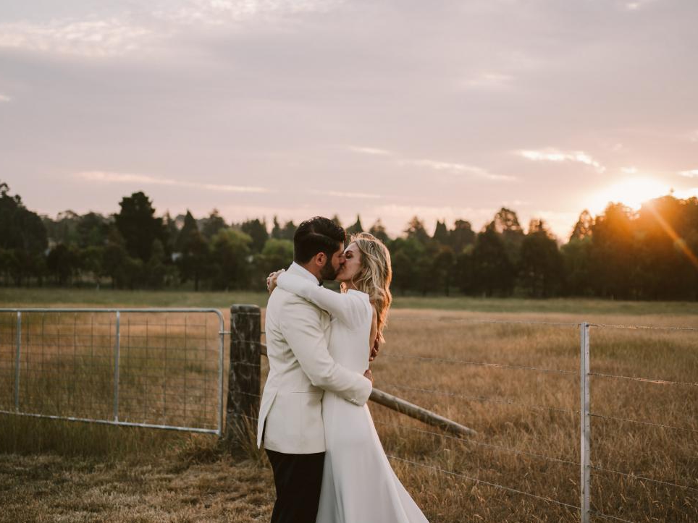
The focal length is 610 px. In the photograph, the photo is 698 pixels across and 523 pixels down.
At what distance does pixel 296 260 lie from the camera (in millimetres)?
3428

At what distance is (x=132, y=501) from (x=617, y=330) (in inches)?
615

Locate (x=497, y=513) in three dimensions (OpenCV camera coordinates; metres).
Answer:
(1.28, 2.18, 5.27)

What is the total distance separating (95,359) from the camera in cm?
1486

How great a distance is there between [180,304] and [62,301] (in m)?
9.78

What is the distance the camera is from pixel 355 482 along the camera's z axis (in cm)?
344

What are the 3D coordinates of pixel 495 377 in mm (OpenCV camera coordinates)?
(2746, 2187, 11479)

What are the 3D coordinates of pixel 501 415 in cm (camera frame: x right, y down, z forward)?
(203, 206, 816)

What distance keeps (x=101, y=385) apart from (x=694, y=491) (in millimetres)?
10013

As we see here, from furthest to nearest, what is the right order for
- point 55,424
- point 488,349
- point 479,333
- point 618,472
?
point 479,333
point 488,349
point 55,424
point 618,472

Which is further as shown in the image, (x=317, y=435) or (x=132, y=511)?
(x=132, y=511)

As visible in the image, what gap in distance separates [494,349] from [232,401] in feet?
33.9

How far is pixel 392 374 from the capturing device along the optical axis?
44.4 ft

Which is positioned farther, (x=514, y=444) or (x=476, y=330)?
(x=476, y=330)

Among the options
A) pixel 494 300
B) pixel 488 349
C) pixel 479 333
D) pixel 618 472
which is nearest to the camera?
pixel 618 472

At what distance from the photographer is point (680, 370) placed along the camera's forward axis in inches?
422

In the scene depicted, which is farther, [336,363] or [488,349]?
[488,349]

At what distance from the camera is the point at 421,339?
2078 centimetres

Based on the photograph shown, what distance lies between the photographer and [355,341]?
3.45m

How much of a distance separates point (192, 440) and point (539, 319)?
3314 cm

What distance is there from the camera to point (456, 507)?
537cm

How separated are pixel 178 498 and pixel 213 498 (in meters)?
0.33

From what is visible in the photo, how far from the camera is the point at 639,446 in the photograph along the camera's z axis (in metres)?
6.40
